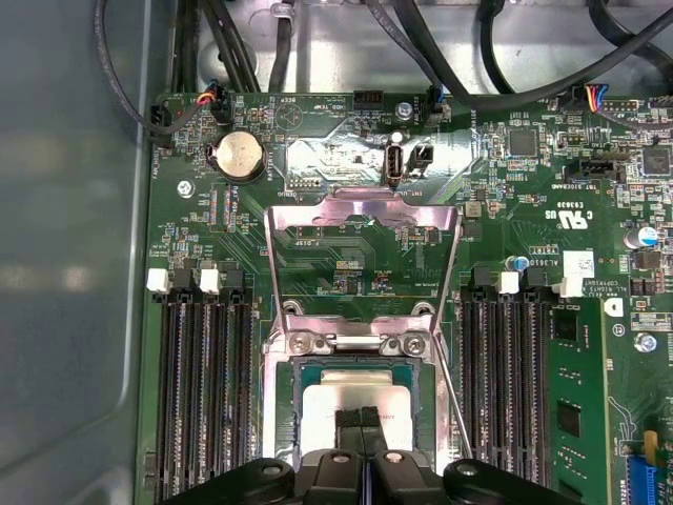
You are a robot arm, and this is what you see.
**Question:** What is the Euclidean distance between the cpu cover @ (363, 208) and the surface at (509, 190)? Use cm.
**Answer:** 6.4 cm

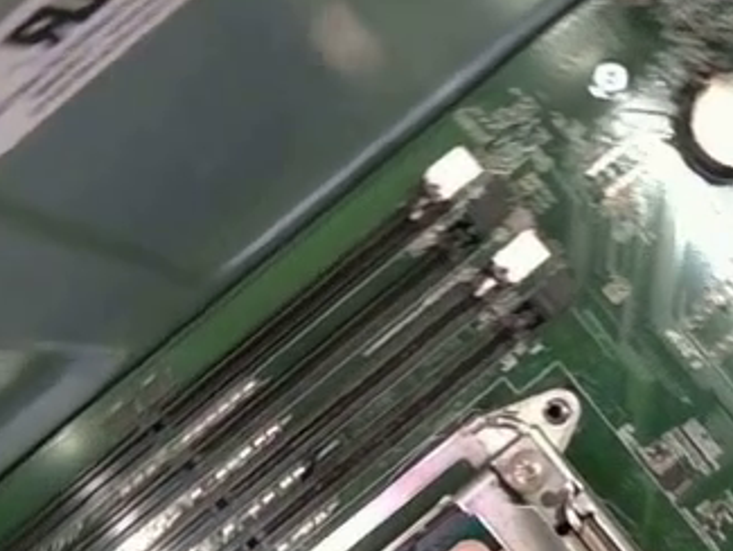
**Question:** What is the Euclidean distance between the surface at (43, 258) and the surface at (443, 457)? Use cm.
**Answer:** 9.4 cm

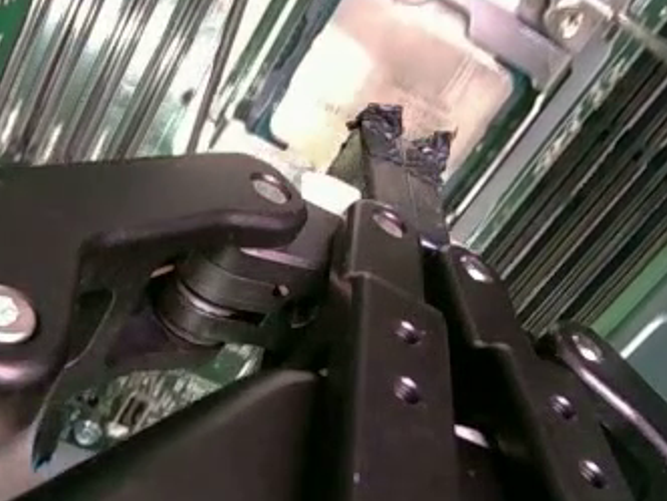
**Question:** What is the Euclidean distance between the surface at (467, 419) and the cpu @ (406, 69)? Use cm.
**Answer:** 9.0 cm

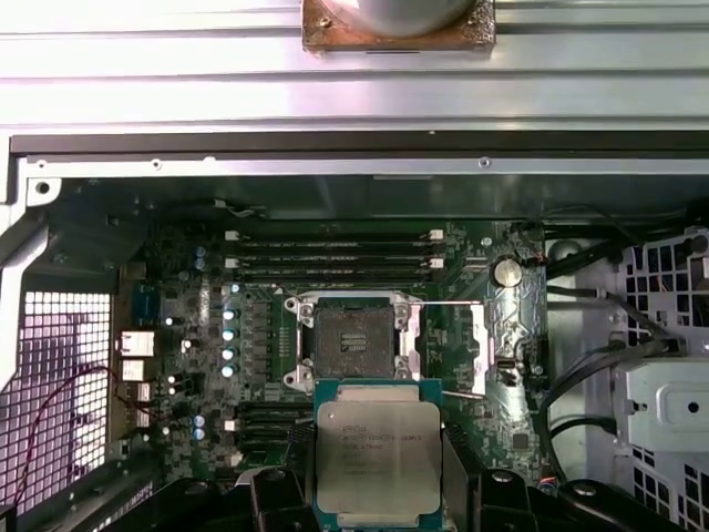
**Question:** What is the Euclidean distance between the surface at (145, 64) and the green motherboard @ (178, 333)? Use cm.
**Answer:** 22.1 cm

